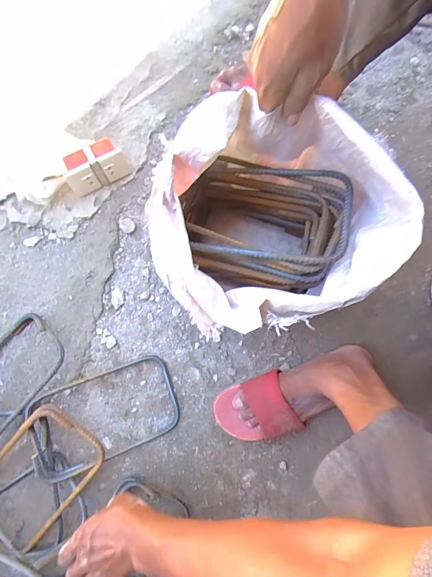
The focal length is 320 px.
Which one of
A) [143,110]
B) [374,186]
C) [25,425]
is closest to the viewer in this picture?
[374,186]

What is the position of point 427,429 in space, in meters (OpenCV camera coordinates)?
(0.220, 0.146, 0.335)

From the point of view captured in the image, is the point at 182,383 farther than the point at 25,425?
Yes

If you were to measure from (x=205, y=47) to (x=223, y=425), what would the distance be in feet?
2.647

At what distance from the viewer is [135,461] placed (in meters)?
0.601

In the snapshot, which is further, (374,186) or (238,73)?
(238,73)

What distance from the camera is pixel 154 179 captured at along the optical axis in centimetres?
39.0

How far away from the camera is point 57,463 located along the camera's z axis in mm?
574

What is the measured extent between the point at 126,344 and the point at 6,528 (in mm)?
373

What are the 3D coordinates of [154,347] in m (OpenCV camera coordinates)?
(-0.122, 0.117, 0.640)

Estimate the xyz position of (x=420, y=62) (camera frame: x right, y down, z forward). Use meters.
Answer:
(0.488, -0.539, 0.769)

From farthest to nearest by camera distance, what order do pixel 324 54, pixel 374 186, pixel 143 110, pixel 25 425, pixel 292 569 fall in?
pixel 143 110, pixel 25 425, pixel 374 186, pixel 324 54, pixel 292 569

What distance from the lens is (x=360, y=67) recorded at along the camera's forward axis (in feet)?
1.662

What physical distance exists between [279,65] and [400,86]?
0.661 m

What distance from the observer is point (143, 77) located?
71.1cm

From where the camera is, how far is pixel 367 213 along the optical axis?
0.477 m

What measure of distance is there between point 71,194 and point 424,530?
70.0 cm

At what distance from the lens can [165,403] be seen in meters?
0.619

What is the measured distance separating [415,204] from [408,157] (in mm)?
459

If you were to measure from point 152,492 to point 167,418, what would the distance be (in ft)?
0.401

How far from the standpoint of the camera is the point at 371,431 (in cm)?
37.1

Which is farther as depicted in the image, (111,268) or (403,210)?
(111,268)

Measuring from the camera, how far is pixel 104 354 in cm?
63.4
